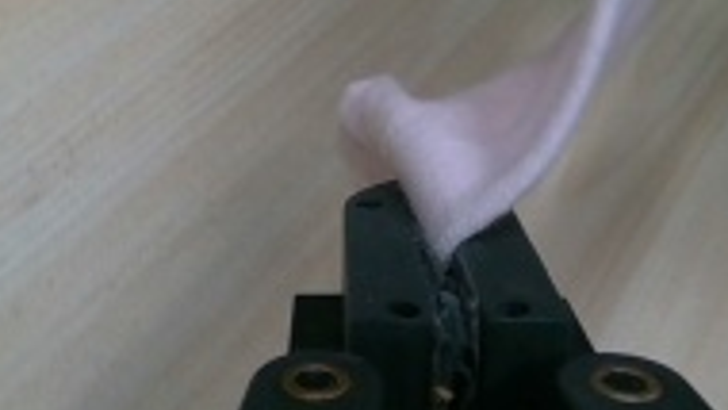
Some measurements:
### How far into the scene is point (572, 388), counting from the camera (cm)? Reply in plain English.
Around 7 cm.

### camera distance: point (434, 90) less than point (408, 404)? Return a boolean.
False

### From the camera, how far is point (182, 86) (cm)? Reply in plain English.
I'd estimate 17 cm.

